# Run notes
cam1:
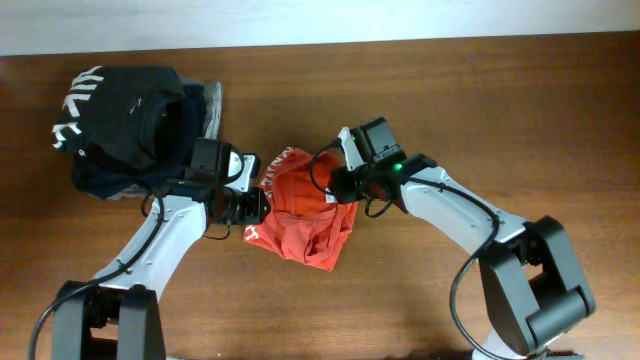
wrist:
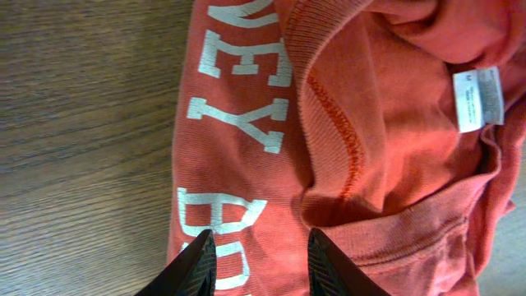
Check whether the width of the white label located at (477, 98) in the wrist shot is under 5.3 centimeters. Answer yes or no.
Yes.
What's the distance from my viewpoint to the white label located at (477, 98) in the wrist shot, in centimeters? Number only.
15
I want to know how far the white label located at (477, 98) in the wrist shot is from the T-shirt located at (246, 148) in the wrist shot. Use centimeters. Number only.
14
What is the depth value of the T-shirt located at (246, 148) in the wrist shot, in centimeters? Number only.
11
